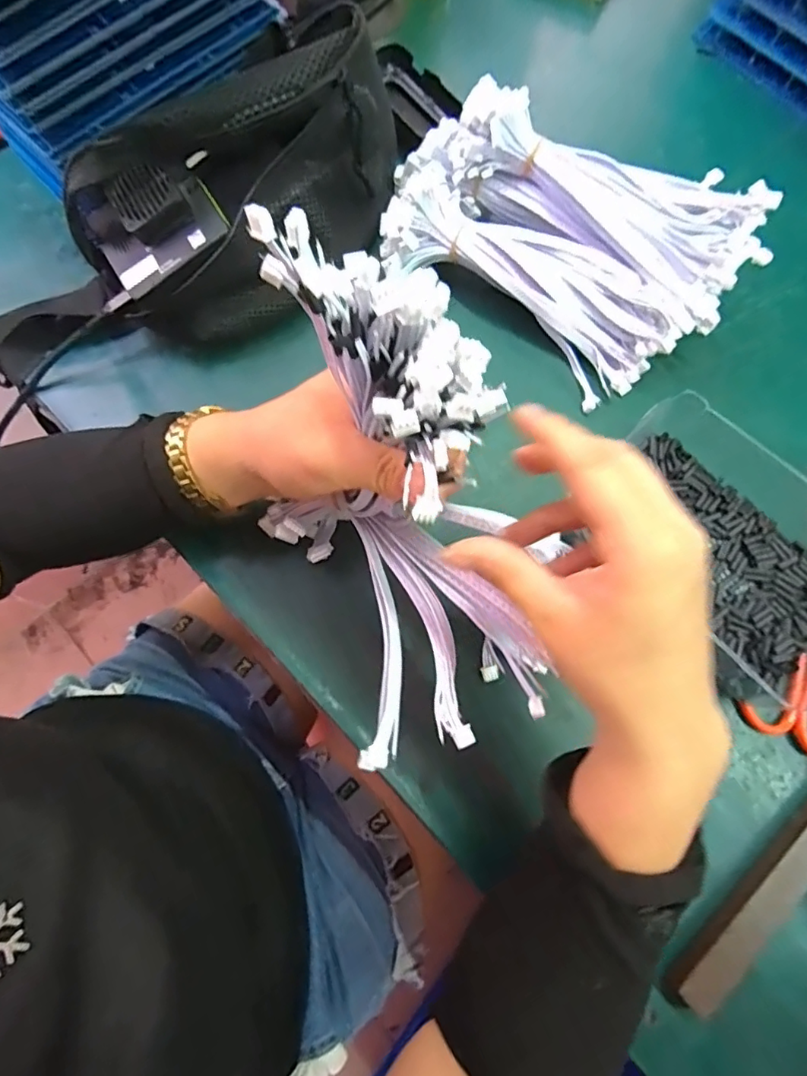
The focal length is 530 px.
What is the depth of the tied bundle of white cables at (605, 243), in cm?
38.9
